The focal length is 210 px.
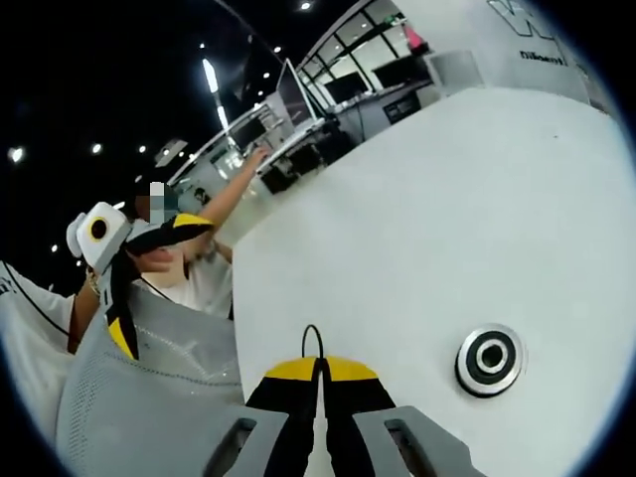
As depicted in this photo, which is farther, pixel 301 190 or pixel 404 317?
pixel 301 190

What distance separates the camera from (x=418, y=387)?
0.10 m

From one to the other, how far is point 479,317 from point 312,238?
0.788 feet

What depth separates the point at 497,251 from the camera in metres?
0.13

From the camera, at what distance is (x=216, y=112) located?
3393 mm

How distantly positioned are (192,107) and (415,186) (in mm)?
4480

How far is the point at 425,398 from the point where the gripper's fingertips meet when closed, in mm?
74

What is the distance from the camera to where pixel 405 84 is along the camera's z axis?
1515mm

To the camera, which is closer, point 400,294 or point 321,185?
point 400,294

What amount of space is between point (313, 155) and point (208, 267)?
10.610 ft

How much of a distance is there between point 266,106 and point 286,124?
35.37 inches

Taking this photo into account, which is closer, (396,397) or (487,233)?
(396,397)

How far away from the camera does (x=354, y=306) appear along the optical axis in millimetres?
182

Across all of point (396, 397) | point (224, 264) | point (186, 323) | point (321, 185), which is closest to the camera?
point (396, 397)

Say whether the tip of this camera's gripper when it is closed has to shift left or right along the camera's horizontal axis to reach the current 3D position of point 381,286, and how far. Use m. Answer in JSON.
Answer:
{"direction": "right", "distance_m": 0.050}

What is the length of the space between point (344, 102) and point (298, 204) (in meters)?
2.44

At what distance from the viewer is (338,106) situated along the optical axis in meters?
2.10

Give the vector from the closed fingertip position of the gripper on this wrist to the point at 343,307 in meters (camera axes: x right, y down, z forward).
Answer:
(0.017, -0.013, 0.062)

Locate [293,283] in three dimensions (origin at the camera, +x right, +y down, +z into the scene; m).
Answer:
(-0.033, 0.036, 0.256)

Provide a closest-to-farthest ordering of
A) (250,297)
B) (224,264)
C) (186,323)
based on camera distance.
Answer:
(186,323)
(250,297)
(224,264)

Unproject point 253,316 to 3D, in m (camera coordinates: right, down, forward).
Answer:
(-0.086, 0.080, 0.254)

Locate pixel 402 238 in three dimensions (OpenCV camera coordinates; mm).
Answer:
(86, -17, 207)

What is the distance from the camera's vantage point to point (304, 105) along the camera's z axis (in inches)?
20.85

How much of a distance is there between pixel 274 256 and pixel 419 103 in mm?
2217

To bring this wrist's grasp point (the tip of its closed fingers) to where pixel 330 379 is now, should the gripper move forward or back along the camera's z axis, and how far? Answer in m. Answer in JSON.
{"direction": "back", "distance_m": 0.050}

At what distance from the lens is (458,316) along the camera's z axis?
4.76 inches

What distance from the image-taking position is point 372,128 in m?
1.91
